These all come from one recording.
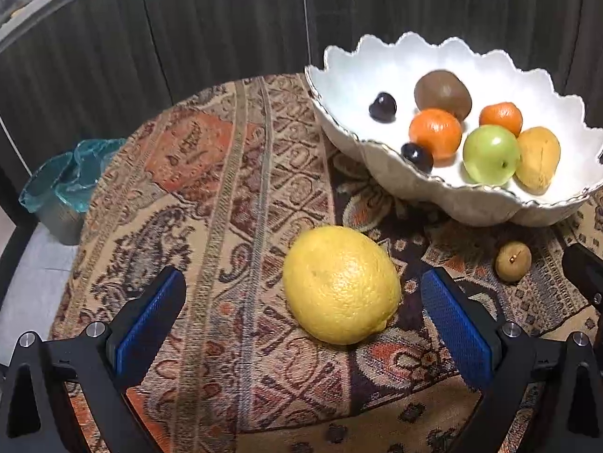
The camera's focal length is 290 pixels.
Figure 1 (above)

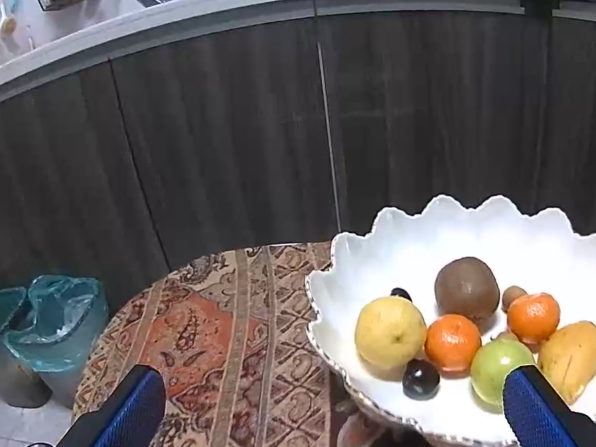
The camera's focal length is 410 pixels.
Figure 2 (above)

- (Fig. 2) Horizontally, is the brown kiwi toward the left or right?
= right
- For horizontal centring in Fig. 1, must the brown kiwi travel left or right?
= left
